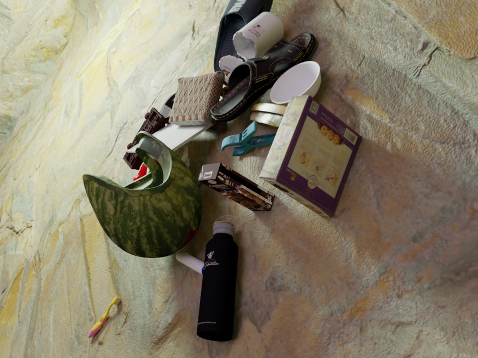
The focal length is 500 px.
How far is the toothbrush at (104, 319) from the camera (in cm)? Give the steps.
Opposite edges: (118, 298), (89, 338)
Physical span parallel to the image plane ≈ 12.0 cm
Span in pixels = √((118 - 89)² + (338 - 298)²) = 49 px
Depth = focal length × physical span / span in pixels = 500 × 12.0 / 49 = 122.4 cm
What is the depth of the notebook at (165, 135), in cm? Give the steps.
Opposite edges: (127, 151), (209, 127)
Physical span parallel to the image plane ≈ 20.9 cm
Span in pixels = √((209 - 127)² + (151 - 127)²) = 85 px
Depth = focal length × physical span / span in pixels = 500 × 20.9 / 85 = 122.9 cm
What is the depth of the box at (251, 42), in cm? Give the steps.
Opposite edges: (219, 67), (280, 20)
Physical span parallel to the image plane ≈ 17.5 cm
Span in pixels = √((280 - 219)² + (67 - 20)²) = 77 px
Depth = focal length × physical span / span in pixels = 500 × 17.5 / 77 = 113.6 cm
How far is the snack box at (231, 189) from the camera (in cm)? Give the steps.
Opposite edges: (201, 167), (272, 206)
Physical span parallel to the image plane ≈ 14.7 cm
Span in pixels = √((272 - 201)² + (206 - 167)²) = 81 px
Depth = focal length × physical span / span in pixels = 500 × 14.7 / 81 = 90.7 cm
